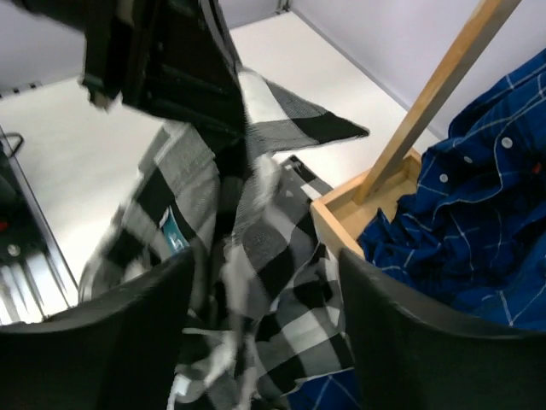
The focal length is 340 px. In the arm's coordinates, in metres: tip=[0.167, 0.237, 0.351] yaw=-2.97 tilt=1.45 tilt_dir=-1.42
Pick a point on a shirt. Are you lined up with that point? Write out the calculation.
Shirt: at (457, 241)
Where the gripper would land, going straight down: (230, 365)
Offset right in the image ≈ 0.315 m
Offset up in the image ≈ 0.158 m
Image right, in the arm's axes = (cos(yaw), sin(yaw)) = (cos(-2.97), sin(-2.97)) = (-0.985, -0.171)
Image up, in the arm's axes = (-sin(yaw), cos(yaw)) = (0.171, -0.985)
Move = offset right × image right + offset up × image up = 0.315 × (-0.985, -0.171) + 0.158 × (0.171, -0.985) = (-0.283, -0.209) m
Goal = tip + move = (0.167, 0.237) + (-0.283, -0.209) = (-0.116, 0.028) m
Length of the move = √((-0.283)² + (-0.209)²) = 0.352 m
Lined up (within 0.02 m)? 0.352 ≥ 0.02, so no
